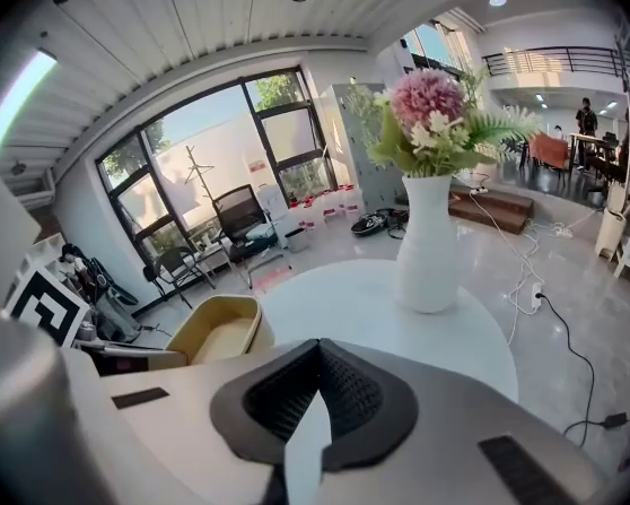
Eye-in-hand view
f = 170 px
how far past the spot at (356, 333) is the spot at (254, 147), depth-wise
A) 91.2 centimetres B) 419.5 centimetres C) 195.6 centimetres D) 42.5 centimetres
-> C)
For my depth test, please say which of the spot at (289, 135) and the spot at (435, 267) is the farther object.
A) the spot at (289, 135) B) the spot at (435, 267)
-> A)
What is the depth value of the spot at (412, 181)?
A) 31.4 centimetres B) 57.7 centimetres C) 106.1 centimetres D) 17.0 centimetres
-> D)
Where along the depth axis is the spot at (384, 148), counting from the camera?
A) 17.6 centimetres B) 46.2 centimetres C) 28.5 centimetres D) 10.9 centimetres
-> A)
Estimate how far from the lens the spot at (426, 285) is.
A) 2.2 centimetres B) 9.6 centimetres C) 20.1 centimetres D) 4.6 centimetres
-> C)
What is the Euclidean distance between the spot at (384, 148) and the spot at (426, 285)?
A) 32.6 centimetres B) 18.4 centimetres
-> B)
